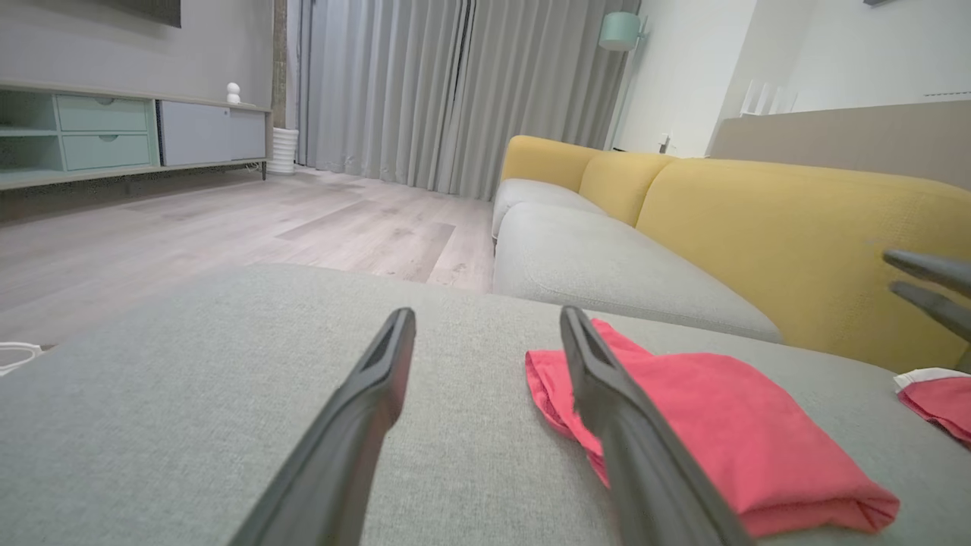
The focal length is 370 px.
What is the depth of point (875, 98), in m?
1.21
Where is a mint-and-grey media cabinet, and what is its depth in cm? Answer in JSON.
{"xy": [114, 133], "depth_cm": 152.4}
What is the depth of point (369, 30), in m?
3.27
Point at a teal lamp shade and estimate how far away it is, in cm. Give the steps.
Position in the image: (619, 30)
Edge pixels: (601, 28), (643, 34)
Span in pixels = √((643 − 601)² + (34 − 28)²) = 42 px
Physical span ≈ 31.6 cm
Distance = focal length × physical span ÷ span in pixels = 370 × 31.6 ÷ 42 = 278.4 cm
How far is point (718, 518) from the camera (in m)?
0.05
